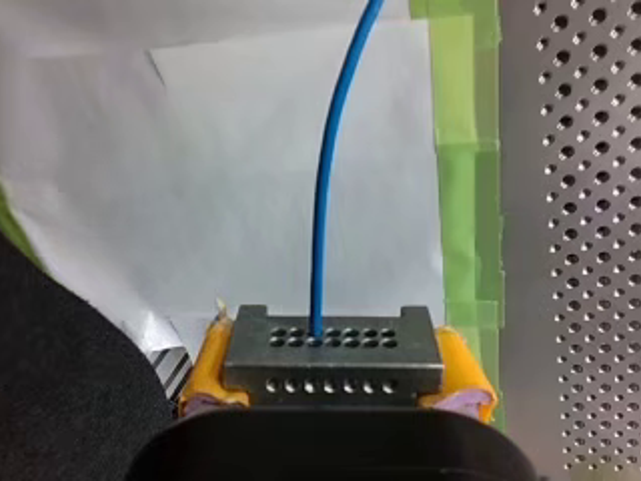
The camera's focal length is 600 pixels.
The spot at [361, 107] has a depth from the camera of 41 centimetres.
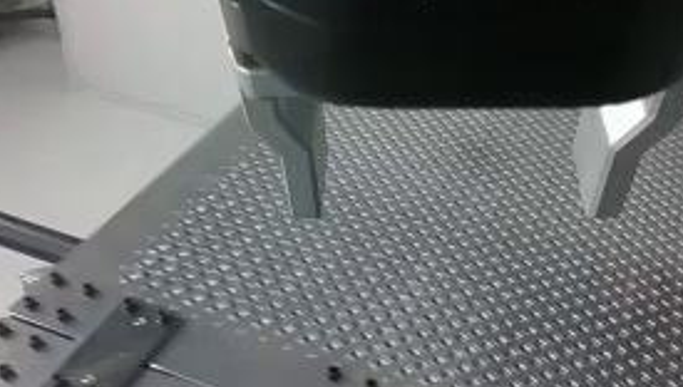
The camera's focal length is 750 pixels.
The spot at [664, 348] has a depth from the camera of 59 centimetres.
